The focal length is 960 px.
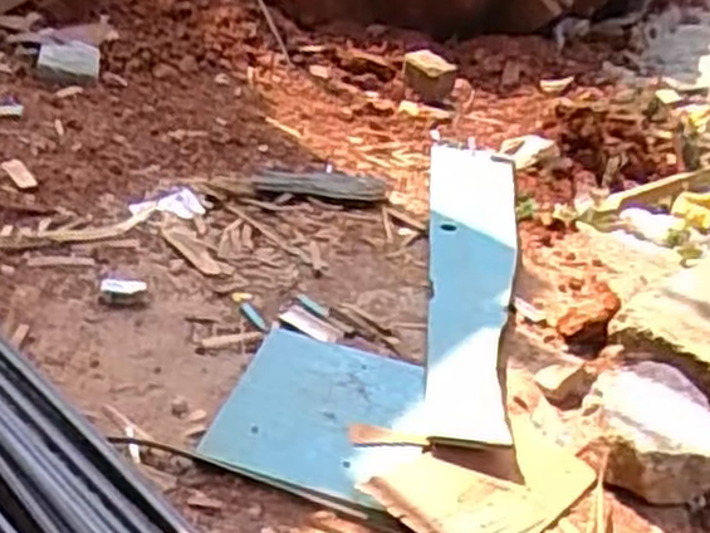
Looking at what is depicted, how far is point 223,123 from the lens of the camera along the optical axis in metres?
1.499

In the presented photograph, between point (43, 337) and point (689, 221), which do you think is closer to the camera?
point (43, 337)

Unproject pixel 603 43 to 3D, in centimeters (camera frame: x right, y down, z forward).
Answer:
(54.0, -48.4, 208.3)

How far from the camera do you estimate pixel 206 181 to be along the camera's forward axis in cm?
134.1

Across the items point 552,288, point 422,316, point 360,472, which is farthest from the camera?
point 552,288

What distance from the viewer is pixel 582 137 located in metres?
1.624

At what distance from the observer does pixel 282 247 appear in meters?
1.246

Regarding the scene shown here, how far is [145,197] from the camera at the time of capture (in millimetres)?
1286

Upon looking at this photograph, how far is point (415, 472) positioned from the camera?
903mm

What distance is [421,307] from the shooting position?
3.809 feet

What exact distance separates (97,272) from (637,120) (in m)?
1.101

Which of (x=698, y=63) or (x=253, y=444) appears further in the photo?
(x=698, y=63)

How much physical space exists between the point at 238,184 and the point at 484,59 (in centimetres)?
80.7

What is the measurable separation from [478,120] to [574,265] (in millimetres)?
577

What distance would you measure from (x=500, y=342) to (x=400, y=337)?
12.0cm

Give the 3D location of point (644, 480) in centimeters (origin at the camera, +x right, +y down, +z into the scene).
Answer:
(27.2, 20.2, 90.4)

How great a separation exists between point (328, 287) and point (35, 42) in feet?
2.461

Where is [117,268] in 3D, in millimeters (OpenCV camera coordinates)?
(-282, 2, 1141)

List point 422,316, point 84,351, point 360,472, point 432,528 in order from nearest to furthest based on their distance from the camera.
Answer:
point 432,528
point 360,472
point 84,351
point 422,316

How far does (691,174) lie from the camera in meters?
1.680

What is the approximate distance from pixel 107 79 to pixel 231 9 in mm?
343

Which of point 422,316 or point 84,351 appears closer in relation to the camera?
point 84,351

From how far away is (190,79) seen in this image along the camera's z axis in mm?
1613
